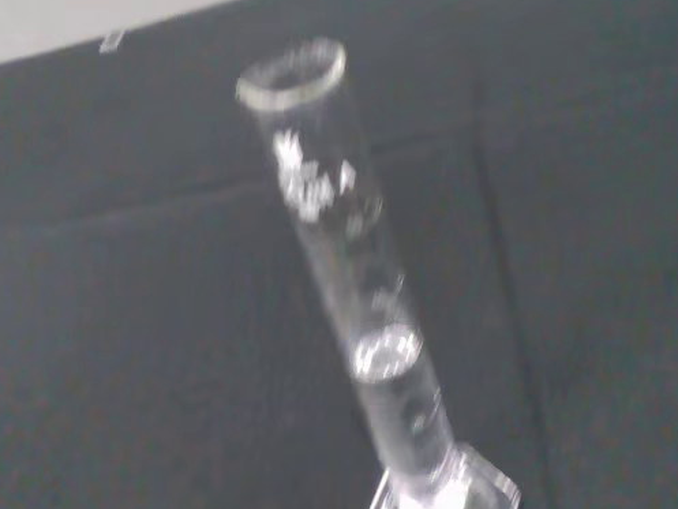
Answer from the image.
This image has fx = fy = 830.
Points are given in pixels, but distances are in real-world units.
If I drew a straight line from the spot at x=202, y=333 to the spot at x=83, y=115, how long would it be? Answer: about 35.0 cm
Point to a graduated cylinder, then give the depth in centimeters. Answer: x=363, y=325, 26.0 cm
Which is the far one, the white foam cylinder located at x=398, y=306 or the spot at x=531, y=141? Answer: I can't spot any white foam cylinder.
